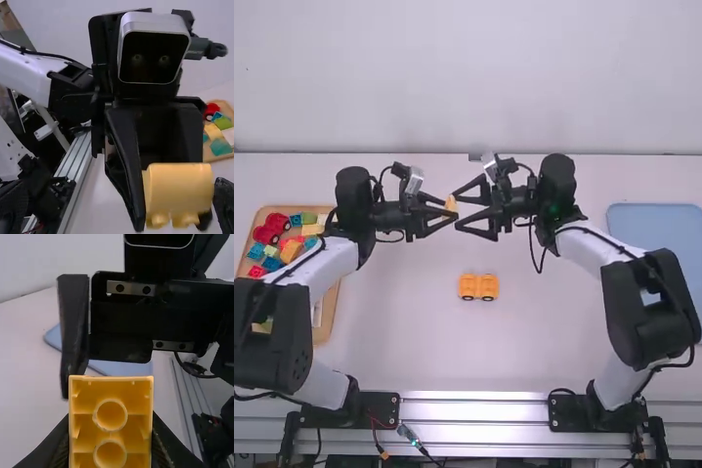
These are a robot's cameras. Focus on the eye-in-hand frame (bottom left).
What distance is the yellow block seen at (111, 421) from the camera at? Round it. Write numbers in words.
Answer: seven centimetres
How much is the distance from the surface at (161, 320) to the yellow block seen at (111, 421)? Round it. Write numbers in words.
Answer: ten centimetres
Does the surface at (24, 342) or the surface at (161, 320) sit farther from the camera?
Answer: the surface at (24, 342)
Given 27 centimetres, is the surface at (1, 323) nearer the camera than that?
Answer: nope
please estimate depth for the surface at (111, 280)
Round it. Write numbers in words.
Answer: fourteen centimetres
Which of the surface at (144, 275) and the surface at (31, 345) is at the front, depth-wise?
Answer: the surface at (144, 275)
